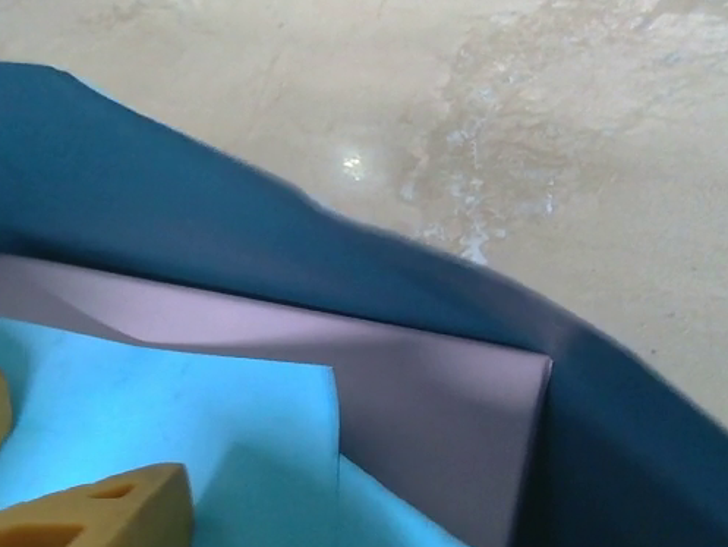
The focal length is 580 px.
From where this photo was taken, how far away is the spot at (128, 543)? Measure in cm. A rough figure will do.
Somewhere near 7 cm.
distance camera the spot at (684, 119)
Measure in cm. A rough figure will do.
Looks like 27 cm.
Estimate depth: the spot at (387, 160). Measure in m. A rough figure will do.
Depth: 0.31 m.
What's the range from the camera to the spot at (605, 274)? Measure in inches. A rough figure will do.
Somewhere near 10 in.
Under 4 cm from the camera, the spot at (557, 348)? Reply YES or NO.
NO
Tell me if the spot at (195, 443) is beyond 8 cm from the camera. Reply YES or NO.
YES
